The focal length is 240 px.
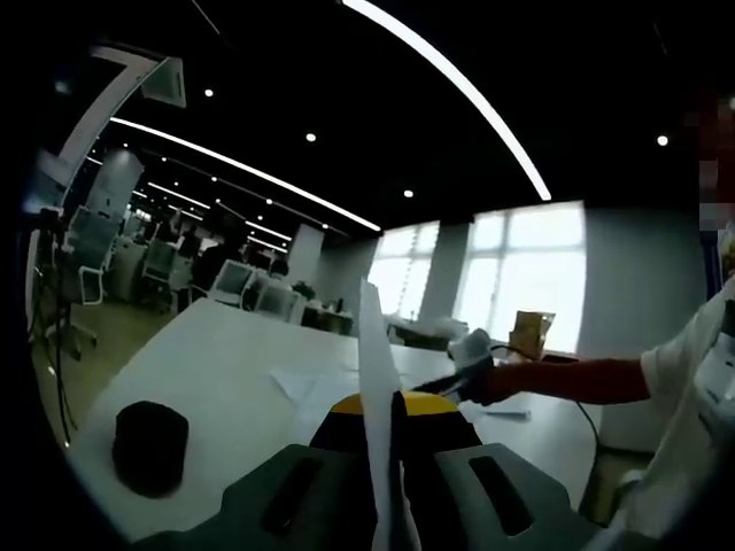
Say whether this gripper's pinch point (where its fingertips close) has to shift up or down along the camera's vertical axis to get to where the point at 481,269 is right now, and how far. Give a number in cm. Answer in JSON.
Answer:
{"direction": "up", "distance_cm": 14.8}

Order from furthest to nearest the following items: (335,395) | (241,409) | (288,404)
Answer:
(335,395), (288,404), (241,409)

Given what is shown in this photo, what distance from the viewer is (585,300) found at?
1.912 m

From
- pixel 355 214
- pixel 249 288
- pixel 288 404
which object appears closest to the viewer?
pixel 288 404

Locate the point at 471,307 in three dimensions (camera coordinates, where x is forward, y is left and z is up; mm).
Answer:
(3102, -1107, -414)

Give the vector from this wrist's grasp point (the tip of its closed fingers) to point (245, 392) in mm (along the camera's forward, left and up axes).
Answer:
(141, 198, -111)

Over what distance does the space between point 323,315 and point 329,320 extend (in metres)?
0.128

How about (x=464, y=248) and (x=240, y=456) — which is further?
(x=464, y=248)

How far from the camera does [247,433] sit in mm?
177

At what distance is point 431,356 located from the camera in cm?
130.2

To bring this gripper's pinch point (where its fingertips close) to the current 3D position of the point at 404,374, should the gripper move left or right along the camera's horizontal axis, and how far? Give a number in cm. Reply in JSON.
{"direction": "right", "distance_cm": 5.1}

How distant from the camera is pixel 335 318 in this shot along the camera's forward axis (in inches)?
142.77

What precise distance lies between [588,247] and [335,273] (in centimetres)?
585.7

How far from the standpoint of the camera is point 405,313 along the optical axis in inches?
157.90

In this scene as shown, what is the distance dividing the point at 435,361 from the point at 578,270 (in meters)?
2.135

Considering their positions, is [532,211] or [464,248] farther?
[464,248]

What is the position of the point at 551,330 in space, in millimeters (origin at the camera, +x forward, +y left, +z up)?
(2134, -1758, -581)

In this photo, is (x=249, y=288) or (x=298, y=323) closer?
(x=249, y=288)

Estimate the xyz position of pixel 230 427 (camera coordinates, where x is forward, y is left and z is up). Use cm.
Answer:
(17.2, 16.4, -15.6)

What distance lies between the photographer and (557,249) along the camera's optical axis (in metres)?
2.350

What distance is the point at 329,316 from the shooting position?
3.599m

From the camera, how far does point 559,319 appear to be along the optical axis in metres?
2.096

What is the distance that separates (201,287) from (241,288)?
43.9cm

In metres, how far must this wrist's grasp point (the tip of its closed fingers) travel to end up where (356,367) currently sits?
0.550

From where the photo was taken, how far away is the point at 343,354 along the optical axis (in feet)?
2.520

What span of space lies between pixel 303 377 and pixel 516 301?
277.1cm

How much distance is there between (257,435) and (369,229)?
234.79 inches
